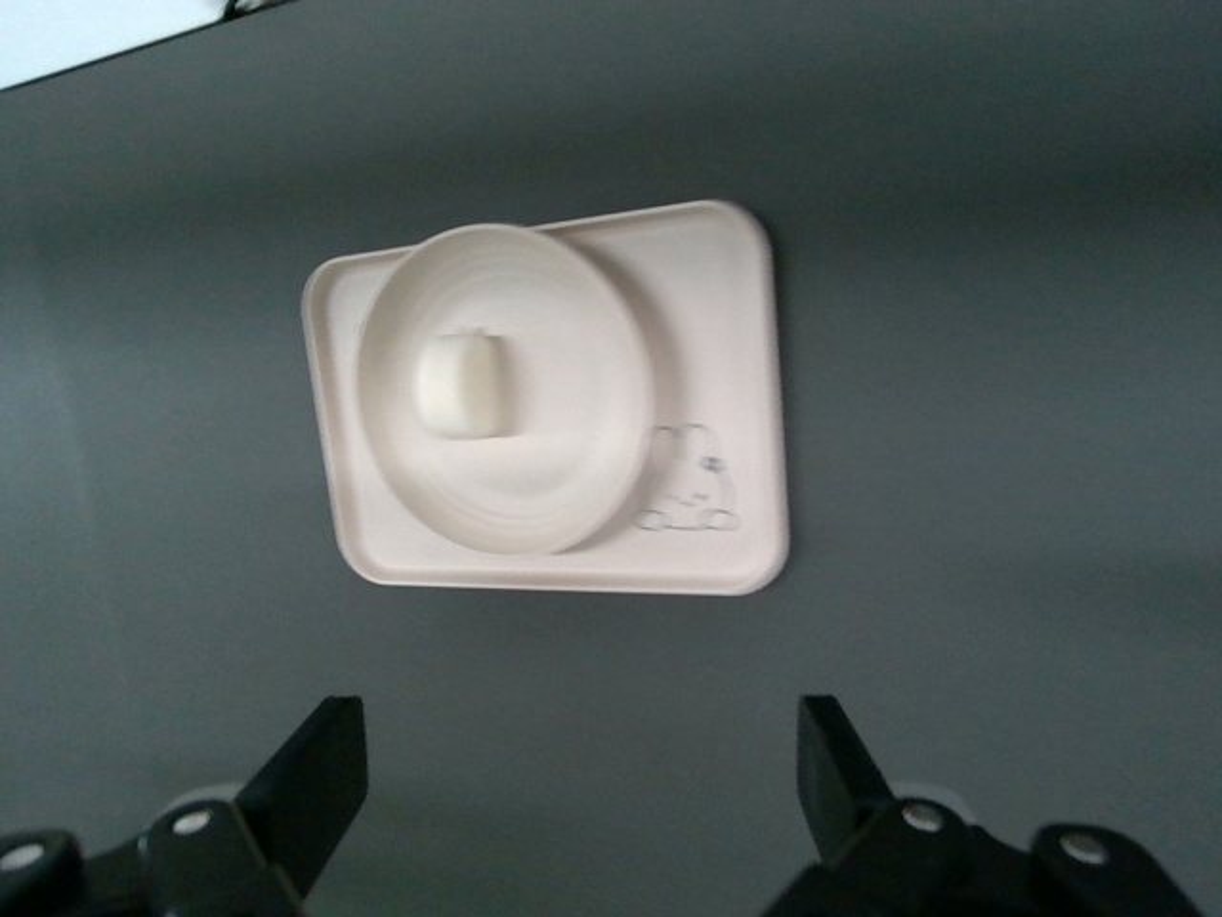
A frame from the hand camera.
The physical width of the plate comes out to 18.5 centimetres.
